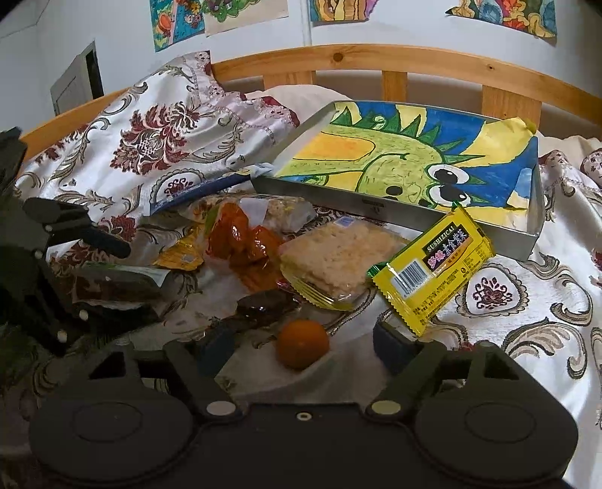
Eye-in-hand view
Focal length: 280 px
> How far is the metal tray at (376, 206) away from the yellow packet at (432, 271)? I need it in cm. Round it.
11 cm
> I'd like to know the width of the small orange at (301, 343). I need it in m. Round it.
0.04 m
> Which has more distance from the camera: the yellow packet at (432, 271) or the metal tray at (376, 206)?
the metal tray
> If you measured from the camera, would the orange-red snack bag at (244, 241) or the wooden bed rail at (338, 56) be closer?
the orange-red snack bag
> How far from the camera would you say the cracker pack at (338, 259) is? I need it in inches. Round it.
8 in
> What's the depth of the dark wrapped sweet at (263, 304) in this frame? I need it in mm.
192 mm
